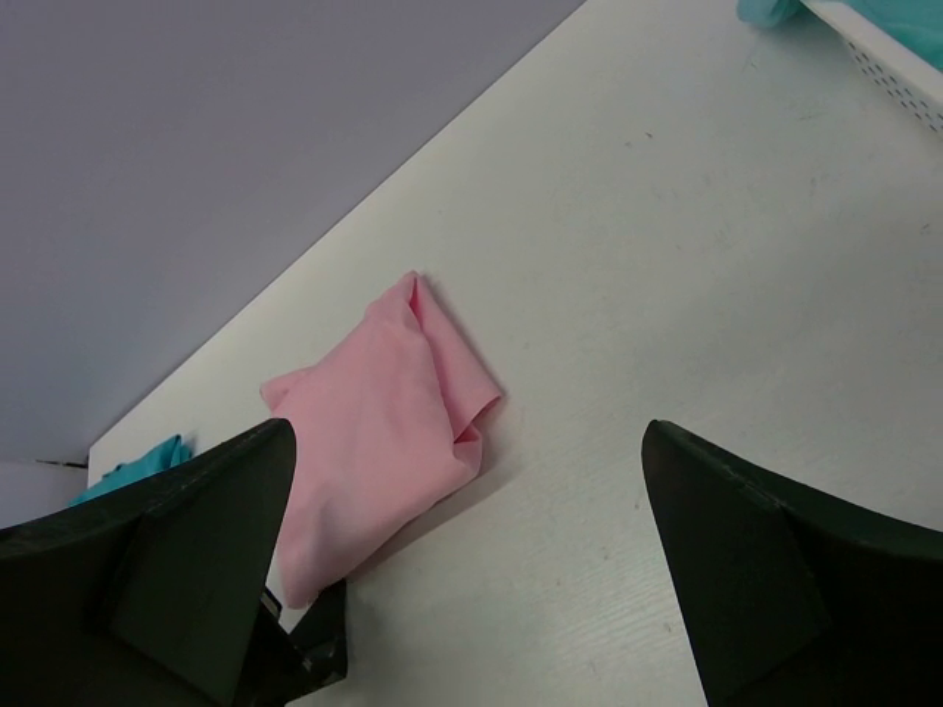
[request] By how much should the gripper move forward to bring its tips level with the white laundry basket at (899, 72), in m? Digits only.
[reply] 0.177
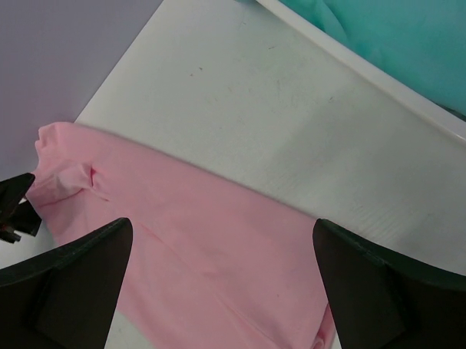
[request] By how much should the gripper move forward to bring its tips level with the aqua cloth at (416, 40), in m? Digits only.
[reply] 0.137
